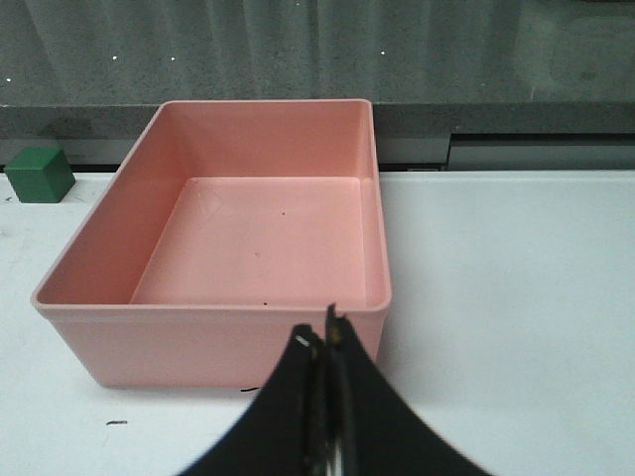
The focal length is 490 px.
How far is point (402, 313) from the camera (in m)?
0.435
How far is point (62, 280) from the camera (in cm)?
35.5
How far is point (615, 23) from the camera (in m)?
0.764
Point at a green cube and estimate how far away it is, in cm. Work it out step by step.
Position in the image: (38, 173)
Edge pixels: (28, 147), (50, 202)
Size in the image = √((50 − 28)² + (202 − 147)²) = 59 px
Physical size ≈ 7.2 cm
Distance = focal length × physical size / size in the image = 490 × 7.2 / 59 = 59.8 cm
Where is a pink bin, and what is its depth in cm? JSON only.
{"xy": [236, 222], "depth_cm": 54.1}
